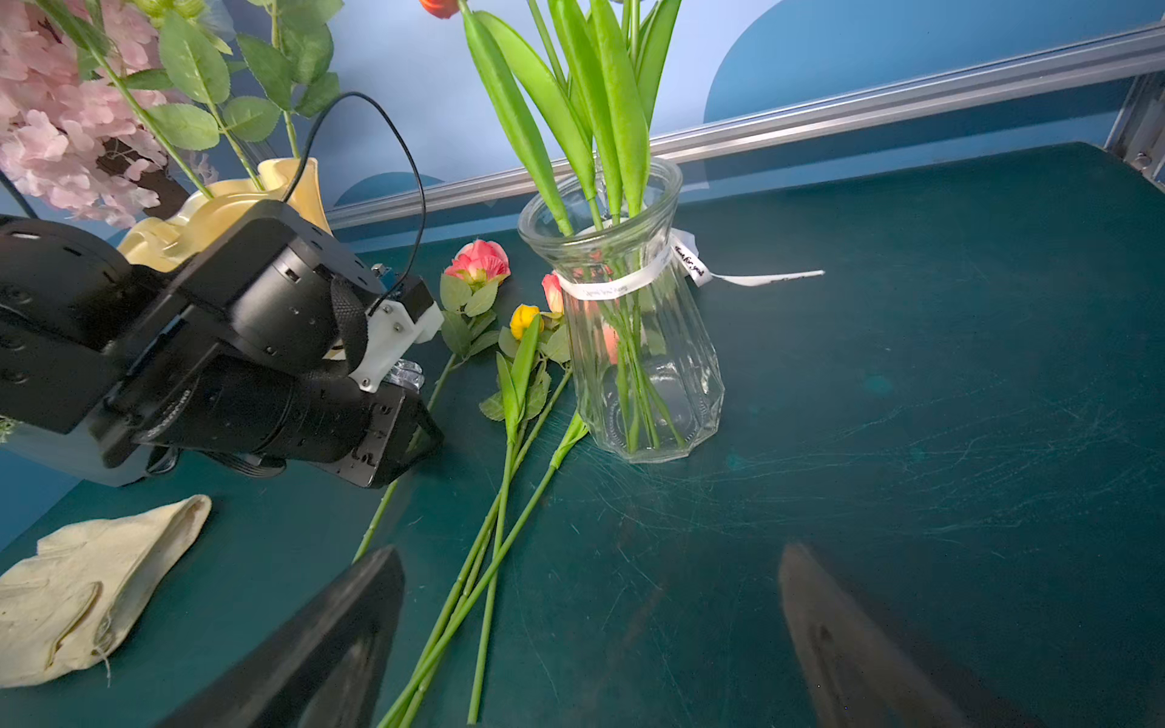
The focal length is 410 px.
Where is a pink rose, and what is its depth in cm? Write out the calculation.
Location: (479, 266)
Opposite edges: (458, 253), (510, 274)
Size in pixels = sqrt((510 - 458)^2 + (274 - 253)^2) = 56 px
Real size ≈ 7.1 cm
Distance from the camera = focal length * real size / size in pixels = 410 * 7.1 / 56 = 52.0 cm
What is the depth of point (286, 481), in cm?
41.5
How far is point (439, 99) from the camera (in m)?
0.605
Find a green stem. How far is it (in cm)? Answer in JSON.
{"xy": [507, 476], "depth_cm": 33.2}
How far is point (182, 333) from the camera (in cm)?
19.8
